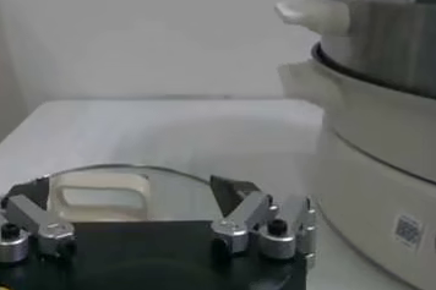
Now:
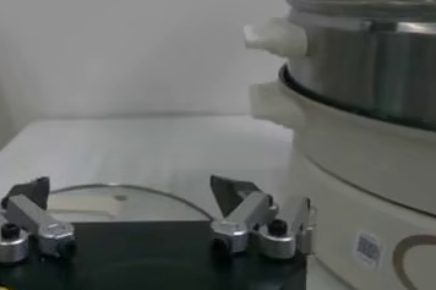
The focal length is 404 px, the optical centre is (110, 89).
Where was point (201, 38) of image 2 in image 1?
[220, 20]
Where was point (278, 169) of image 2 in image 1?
[304, 152]
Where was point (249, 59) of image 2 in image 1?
[268, 42]
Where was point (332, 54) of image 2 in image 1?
[377, 29]
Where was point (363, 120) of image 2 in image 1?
[410, 98]
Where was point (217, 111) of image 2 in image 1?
[233, 95]
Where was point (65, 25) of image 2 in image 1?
[81, 3]
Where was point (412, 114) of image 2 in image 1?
out of view
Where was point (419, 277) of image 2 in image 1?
out of view
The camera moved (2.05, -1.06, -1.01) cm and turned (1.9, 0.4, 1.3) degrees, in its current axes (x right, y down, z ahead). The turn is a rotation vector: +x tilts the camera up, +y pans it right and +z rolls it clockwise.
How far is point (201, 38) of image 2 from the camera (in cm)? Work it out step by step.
Same point in image 1: (220, 20)
Lens distortion: small
Without the rotation = (220, 20) rotated by (-1.9, -0.4, -1.3) degrees = (215, 31)
Shift in x = 215 - 201 = 14 px
Pixels from centre = 215 - 110 = 105 px
Depth = (focal length * move right - pixels from centre * move ahead) / shift = (404 * 2.05 - 105 * (-1.01)) / 14 = (828.2 - (-106.05)) / 14 = 934.25 / 14 = 66.7 cm
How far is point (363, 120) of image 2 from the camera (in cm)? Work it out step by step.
Same point in image 1: (410, 98)
Lens distortion: small
Without the rotation = (410, 98) rotated by (-1.9, -0.4, -1.3) degrees = (406, 105)
Shift in x = 406 - 363 = 43 px
Pixels from centre = 406 - 110 = 296 px
Depth = (focal length * move right - pixels from centre * move ahead) / shift = (404 * 2.05 - 296 * (-1.01)) / 43 = (828.2 - (-298.96)) / 43 = 1127.16 / 43 = 26.2 cm
